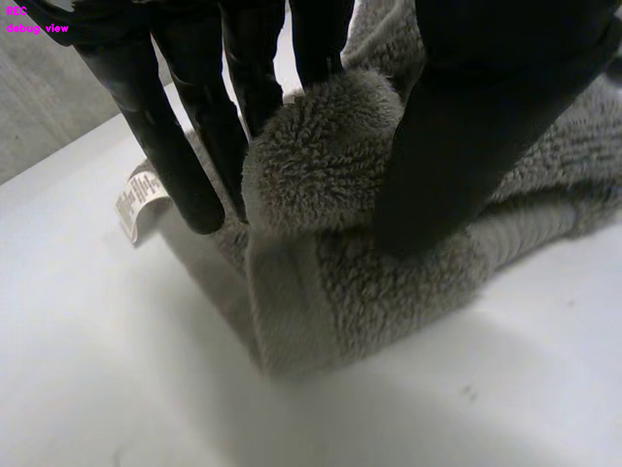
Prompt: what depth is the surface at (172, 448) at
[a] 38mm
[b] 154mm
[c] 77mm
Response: b

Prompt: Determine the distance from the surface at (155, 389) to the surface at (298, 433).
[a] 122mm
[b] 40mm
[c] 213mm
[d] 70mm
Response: d

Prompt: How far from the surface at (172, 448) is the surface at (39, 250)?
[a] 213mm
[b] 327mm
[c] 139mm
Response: a

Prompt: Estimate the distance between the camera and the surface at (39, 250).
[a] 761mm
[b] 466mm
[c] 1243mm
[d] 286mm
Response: d

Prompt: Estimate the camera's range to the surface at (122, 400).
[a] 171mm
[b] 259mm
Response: a

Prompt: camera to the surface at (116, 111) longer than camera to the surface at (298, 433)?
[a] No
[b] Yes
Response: b

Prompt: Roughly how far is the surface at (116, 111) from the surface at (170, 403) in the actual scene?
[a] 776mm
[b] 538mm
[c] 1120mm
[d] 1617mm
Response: b

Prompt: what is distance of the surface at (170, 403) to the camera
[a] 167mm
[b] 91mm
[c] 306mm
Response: a

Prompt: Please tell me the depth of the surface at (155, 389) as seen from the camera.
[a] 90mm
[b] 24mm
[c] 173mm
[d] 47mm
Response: c

